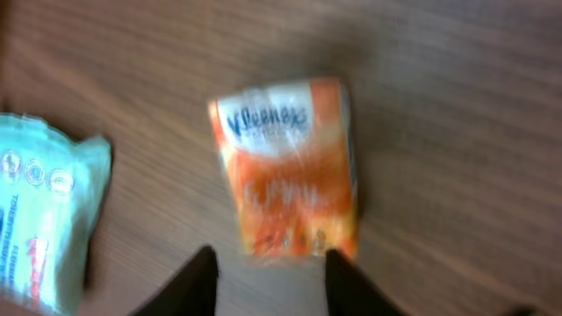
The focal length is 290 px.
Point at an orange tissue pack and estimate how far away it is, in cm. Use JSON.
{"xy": [279, 123], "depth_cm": 10.6}
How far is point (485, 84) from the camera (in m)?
0.115
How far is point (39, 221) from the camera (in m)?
0.150
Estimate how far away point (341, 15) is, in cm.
11.9
